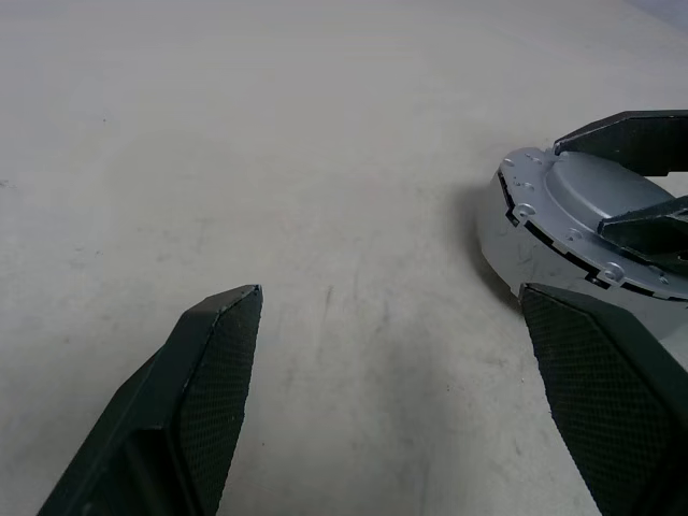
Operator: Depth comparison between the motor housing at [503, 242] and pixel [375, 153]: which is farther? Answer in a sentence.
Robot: Measured from the camera, the farther of the motor housing at [503, 242] and pixel [375, 153] is pixel [375, 153].
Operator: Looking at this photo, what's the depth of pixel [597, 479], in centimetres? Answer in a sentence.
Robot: Looking through the camera, pixel [597, 479] is about 7 cm away.
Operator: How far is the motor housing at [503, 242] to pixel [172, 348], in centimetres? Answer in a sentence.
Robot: In the real scene, the motor housing at [503, 242] and pixel [172, 348] are separated by 13 cm, point to point.
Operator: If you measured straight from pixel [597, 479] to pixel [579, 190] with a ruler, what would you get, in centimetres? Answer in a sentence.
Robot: The real-world distance between pixel [597, 479] and pixel [579, 190] is approximately 11 cm.
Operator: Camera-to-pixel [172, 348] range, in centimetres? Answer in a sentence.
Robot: The distance from the camera to pixel [172, 348] is 7 cm.
